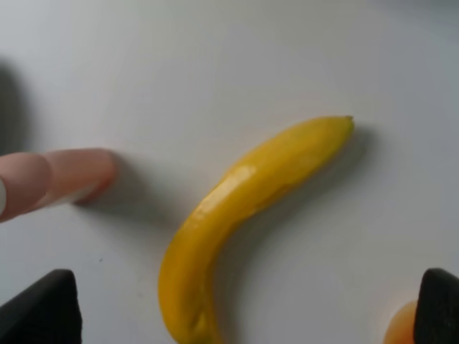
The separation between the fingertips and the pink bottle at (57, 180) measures 6.3 in.
